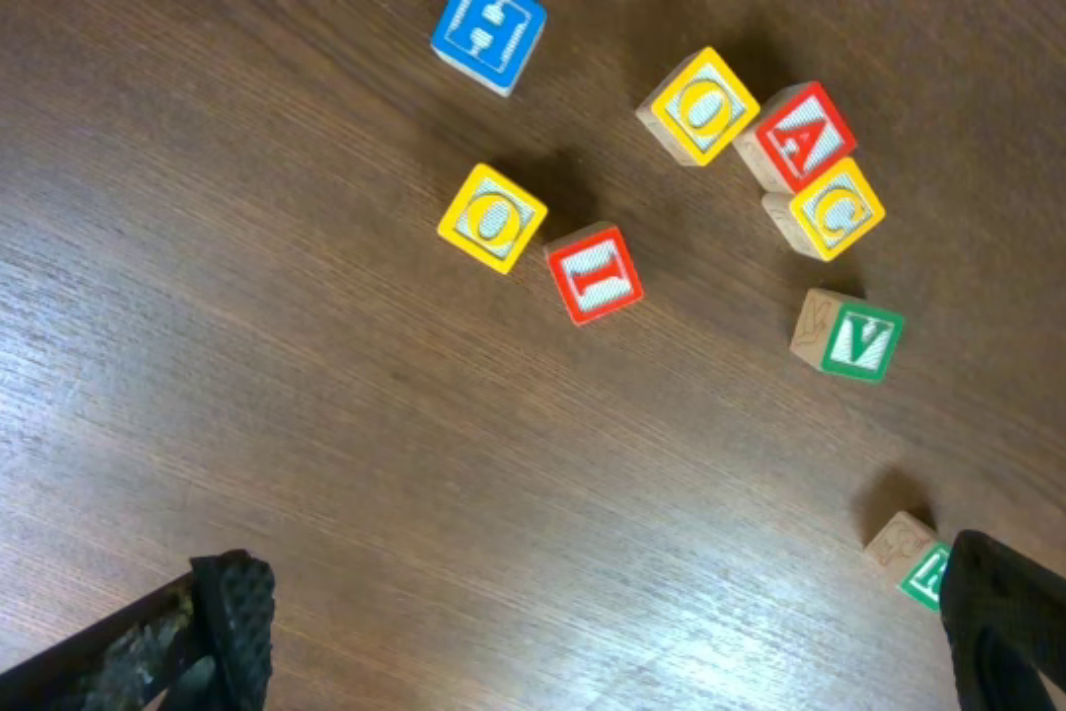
Operator: Told to pick the object farther right in the photo, which should the robot choose: the blue cube at pixel <488, 32> or the green-faced cube at pixel <847, 334>?
A: the blue cube
B: the green-faced cube
Robot: B: the green-faced cube
Operator: For the green-faced cube at pixel <847, 334> to come early in a sideways sweep across the picture, which side should the sweep start on, right or left?
A: left
B: right
Robot: B: right
